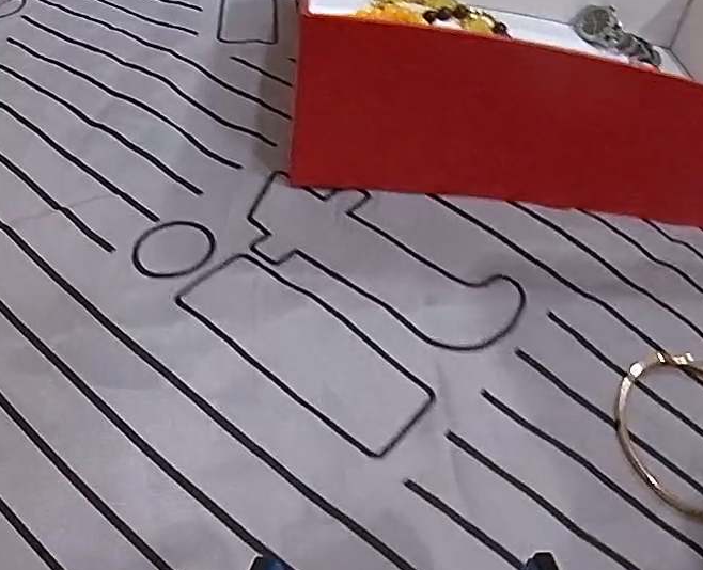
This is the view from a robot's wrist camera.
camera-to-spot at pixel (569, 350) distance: 19.3 cm
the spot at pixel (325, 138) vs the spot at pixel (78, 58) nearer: the spot at pixel (325, 138)
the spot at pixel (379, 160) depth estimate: 21.9 cm
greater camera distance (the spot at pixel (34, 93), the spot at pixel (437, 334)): the spot at pixel (34, 93)
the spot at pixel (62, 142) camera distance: 23.3 cm
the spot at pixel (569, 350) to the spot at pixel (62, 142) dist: 19.8 cm
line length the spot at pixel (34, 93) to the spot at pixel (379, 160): 15.6 cm
